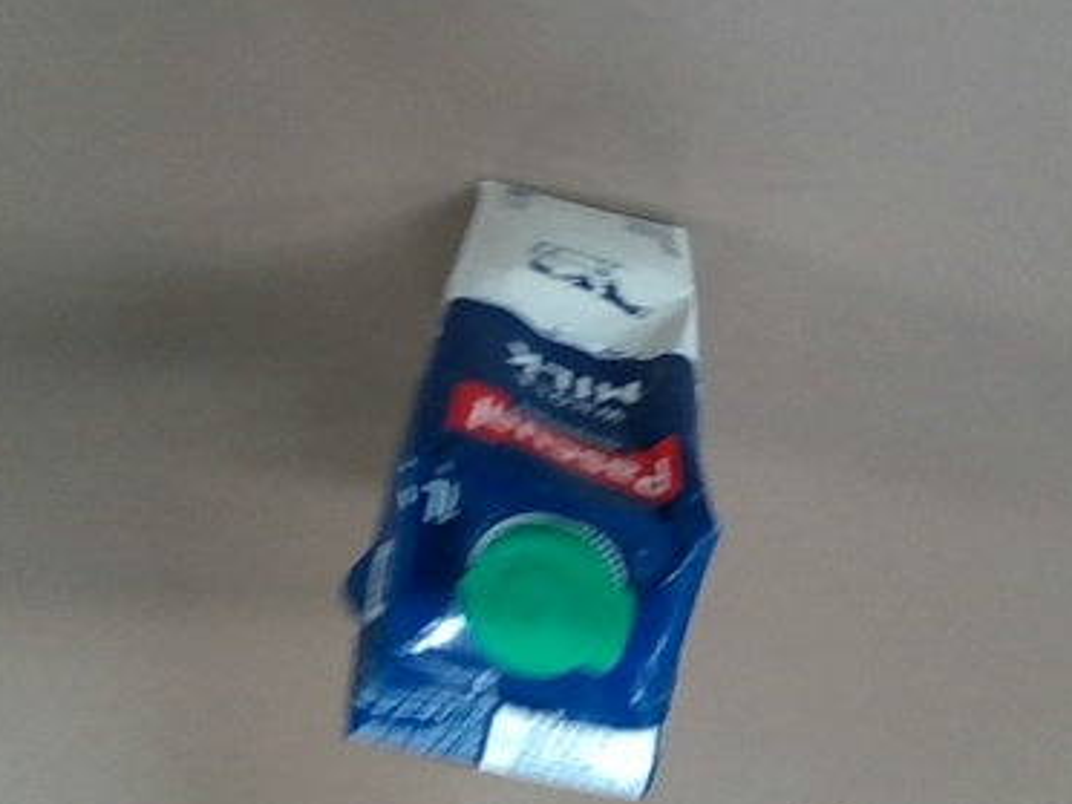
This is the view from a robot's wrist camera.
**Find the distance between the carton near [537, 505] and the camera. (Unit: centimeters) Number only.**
23.9

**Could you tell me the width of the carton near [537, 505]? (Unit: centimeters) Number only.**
7.4

